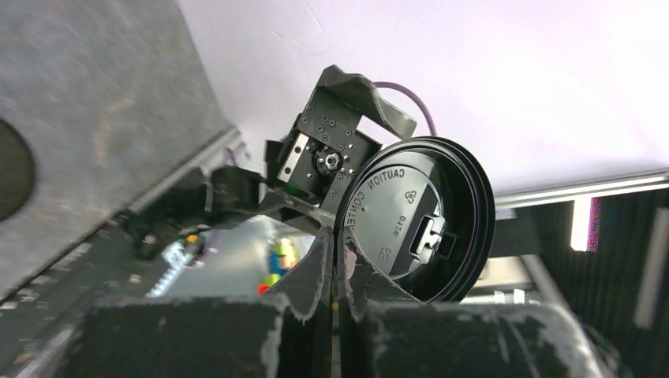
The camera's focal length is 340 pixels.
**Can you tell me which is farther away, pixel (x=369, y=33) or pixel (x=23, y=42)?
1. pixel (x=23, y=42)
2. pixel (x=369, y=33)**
2. pixel (x=369, y=33)

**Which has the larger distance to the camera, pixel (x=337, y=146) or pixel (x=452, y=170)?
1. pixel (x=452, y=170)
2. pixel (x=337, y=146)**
2. pixel (x=337, y=146)

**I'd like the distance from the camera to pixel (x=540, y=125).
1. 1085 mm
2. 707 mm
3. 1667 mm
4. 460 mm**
2. 707 mm

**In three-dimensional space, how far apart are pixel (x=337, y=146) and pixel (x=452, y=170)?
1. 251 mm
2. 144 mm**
2. 144 mm

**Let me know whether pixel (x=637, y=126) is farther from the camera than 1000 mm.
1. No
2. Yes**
1. No

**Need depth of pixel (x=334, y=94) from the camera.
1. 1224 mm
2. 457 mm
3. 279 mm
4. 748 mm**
3. 279 mm

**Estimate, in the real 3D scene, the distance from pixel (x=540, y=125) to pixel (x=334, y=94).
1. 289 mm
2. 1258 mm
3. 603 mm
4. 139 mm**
3. 603 mm

